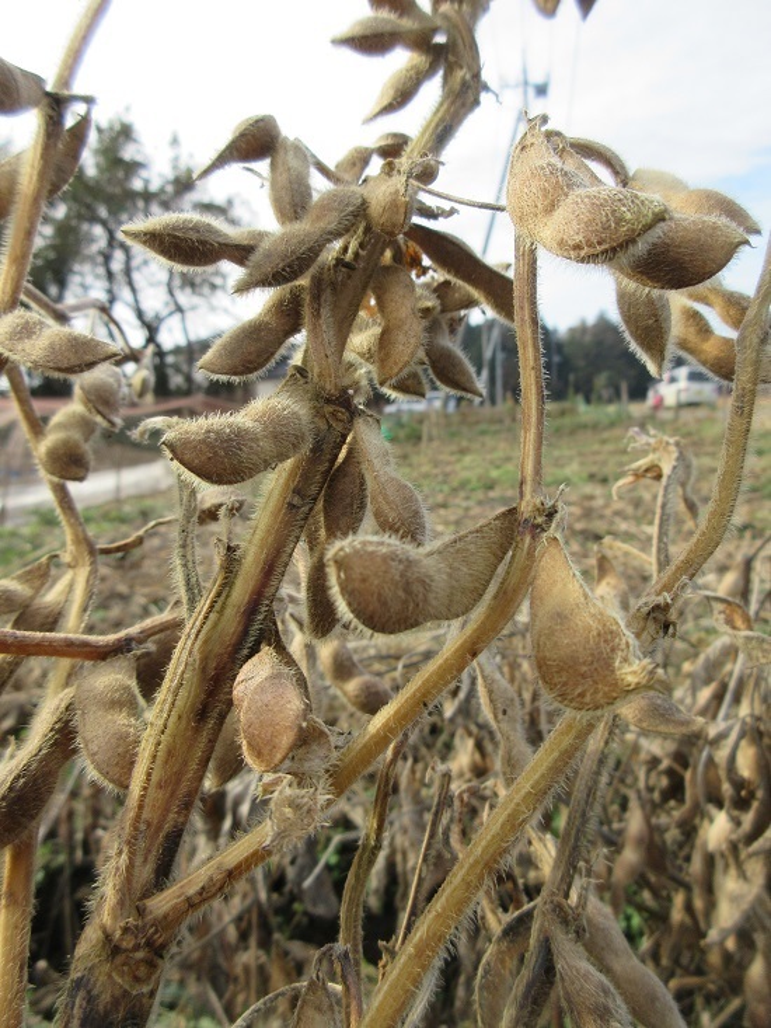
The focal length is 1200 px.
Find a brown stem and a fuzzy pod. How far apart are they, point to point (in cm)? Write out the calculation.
Brown stem: at (529, 368), depth ≈ 30.1 cm
Fuzzy pod: at (417, 575), depth ≈ 27.4 cm
Gap in the image plane ≈ 5.8 cm
Depth gap = 30.1 − 27.4 = 2.7 cm
Total distance = √(gap in the image plane² + depth gap²) = √(5.8² + 2.7²) = 6.4 cm
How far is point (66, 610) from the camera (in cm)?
41.1
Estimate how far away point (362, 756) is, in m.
0.293
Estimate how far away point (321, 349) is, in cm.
31.1
